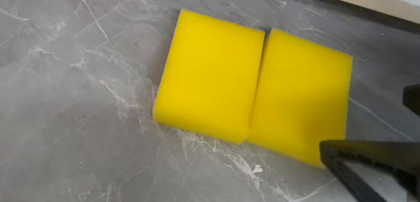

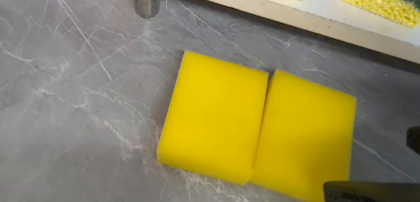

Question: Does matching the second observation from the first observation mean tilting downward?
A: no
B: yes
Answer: A

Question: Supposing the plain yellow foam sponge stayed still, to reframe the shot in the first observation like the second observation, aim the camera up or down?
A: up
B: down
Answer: A

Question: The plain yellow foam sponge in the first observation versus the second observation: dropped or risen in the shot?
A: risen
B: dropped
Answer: A

